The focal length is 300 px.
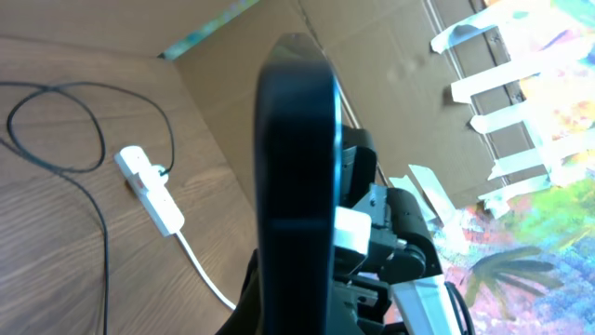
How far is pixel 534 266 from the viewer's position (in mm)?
919

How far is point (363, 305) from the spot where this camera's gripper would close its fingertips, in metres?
0.146

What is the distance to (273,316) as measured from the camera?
0.192ft

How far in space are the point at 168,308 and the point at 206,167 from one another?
0.423 metres

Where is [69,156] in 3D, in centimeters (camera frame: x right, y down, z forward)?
(-41.6, -2.0, 54.4)

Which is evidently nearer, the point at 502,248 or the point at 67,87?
the point at 67,87

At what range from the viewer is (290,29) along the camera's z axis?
0.884 meters

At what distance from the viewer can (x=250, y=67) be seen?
36.98 inches

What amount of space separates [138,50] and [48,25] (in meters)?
0.267

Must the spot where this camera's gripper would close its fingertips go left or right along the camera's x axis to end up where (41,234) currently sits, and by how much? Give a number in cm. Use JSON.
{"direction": "left", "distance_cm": 39.0}

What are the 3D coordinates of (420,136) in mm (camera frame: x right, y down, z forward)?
(358, -93, 883)

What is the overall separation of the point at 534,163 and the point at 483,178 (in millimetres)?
133

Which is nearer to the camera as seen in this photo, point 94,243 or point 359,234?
point 359,234

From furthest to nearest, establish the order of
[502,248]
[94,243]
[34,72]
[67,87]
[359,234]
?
1. [502,248]
2. [67,87]
3. [34,72]
4. [94,243]
5. [359,234]

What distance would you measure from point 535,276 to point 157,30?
131.2 cm

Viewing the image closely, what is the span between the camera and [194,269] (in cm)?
69.8

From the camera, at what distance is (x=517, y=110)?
2.671 feet

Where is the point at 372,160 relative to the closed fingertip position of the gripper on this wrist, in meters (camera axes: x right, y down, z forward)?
(0.061, -0.040, 0.149)

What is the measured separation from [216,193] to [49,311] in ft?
1.639

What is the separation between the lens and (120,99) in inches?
28.04

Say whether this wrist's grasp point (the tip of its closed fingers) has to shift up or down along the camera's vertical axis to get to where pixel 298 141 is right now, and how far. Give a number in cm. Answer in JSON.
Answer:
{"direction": "up", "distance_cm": 3.8}

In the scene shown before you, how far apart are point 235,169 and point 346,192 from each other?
2.710ft

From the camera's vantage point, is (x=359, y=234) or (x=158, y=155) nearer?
(x=359, y=234)

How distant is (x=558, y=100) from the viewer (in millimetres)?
790

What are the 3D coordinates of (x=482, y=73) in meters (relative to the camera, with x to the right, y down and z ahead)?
(0.499, -0.254, 0.809)

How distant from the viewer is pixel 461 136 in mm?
860

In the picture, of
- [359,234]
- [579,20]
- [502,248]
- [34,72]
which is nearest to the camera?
[359,234]
